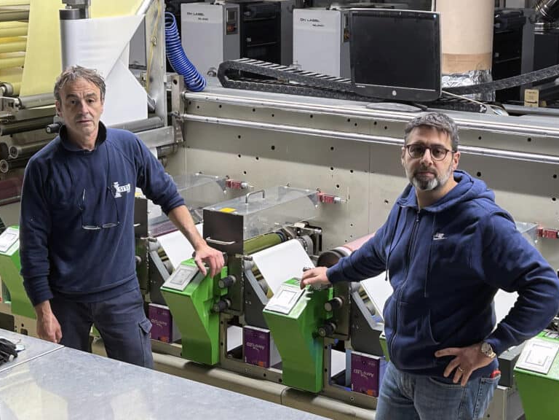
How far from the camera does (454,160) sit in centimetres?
272

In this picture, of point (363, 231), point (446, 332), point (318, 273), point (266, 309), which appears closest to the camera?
point (446, 332)

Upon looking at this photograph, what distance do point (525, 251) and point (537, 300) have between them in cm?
13

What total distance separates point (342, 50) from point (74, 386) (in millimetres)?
4717

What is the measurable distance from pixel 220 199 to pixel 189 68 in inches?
27.5

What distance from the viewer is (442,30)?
4.68m

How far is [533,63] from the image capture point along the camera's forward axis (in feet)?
22.3

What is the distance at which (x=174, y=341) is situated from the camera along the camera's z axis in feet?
15.1

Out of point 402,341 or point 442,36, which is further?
point 442,36

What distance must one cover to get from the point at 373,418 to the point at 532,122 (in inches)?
55.0

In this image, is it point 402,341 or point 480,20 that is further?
point 480,20

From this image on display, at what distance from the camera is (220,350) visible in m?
4.36

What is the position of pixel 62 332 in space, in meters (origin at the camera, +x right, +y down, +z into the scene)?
(-0.78, 0.44, 3.51)

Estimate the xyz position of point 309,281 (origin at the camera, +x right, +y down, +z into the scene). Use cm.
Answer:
(10, 24, 328)

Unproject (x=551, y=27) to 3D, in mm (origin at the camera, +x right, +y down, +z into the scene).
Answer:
(1907, -1279, 6813)

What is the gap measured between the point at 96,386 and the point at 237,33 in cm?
523

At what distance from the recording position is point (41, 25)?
4356 millimetres

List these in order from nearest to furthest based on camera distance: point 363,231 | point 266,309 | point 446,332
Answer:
point 446,332 → point 266,309 → point 363,231

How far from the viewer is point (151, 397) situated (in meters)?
2.67

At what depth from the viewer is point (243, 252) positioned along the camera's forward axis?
165 inches

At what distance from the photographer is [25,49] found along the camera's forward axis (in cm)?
458

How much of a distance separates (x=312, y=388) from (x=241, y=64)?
6.04 ft

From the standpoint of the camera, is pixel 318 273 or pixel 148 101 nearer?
pixel 318 273
